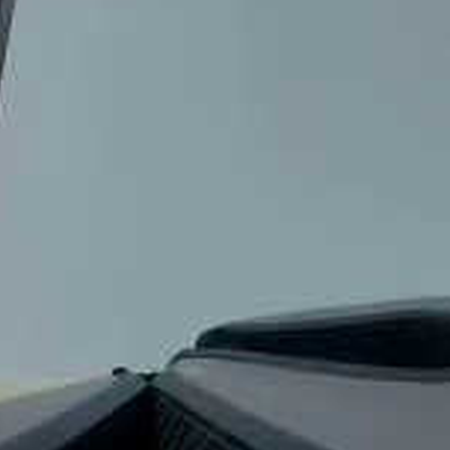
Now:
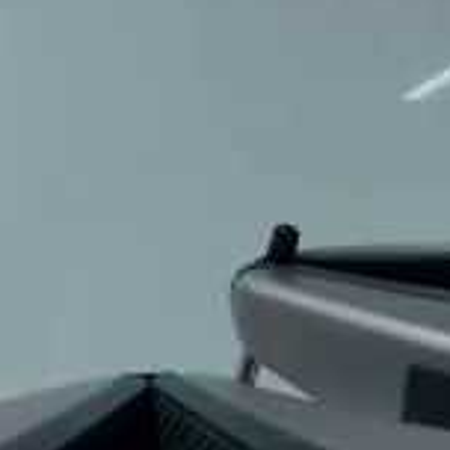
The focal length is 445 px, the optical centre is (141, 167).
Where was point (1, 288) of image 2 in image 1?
[113, 209]
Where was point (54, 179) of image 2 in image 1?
[199, 36]
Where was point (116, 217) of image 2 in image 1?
[301, 97]
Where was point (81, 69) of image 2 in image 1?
out of view
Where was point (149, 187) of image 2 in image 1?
[347, 55]
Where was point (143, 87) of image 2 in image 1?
out of view
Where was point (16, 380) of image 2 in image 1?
[137, 362]
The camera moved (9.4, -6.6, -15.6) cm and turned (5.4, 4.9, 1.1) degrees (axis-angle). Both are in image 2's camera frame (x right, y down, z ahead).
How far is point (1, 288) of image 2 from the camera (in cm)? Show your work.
Same point in image 1: (113, 209)
Lens distortion: too large to triangulate
Estimated depth ≈ 39.8 cm
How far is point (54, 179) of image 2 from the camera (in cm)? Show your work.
Same point in image 1: (199, 36)
Lens distortion: small
With the camera's turn undone = (199, 36) rotated by (-5.4, -4.9, -1.1) degrees = (158, 81)
Shift in x = 158 - 54 = 104 px
Pixels from centre = 158 - 141 = 17 px
Depth = (focal length * move right - pixels from centre * move ahead) / shift = (445 * 9.4 - 17 * (-15.6)) / 104 = (4183 - (-265.2)) / 104 = 4448.2 / 104 = 42.8 cm
